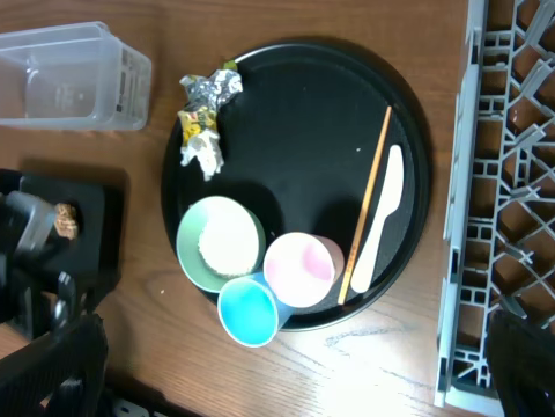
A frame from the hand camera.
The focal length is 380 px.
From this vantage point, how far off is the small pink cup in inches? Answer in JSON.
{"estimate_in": 15.2}
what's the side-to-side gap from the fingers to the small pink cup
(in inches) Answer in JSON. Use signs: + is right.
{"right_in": 0.2}
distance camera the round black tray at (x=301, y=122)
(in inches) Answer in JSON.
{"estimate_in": 18.9}
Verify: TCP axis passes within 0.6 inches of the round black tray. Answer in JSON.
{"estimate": false}
